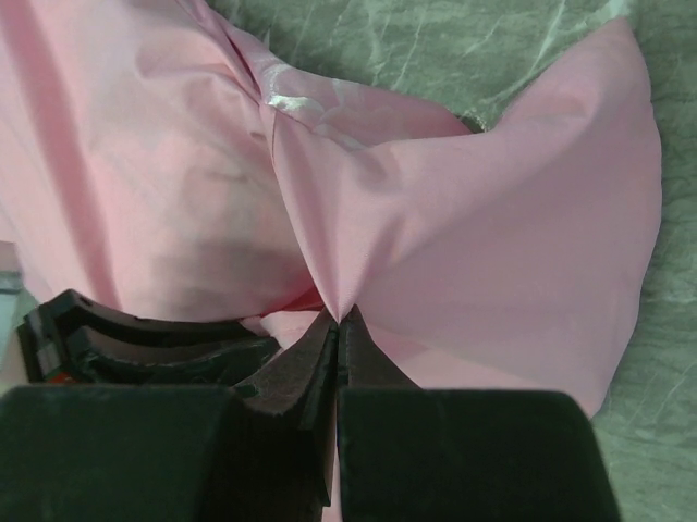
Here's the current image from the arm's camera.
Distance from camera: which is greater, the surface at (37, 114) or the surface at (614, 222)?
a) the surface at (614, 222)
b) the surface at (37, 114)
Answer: b
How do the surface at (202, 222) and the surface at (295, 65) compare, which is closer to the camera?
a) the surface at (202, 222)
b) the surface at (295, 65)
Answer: a
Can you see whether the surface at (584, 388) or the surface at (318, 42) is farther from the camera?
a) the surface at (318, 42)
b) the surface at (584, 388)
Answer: a
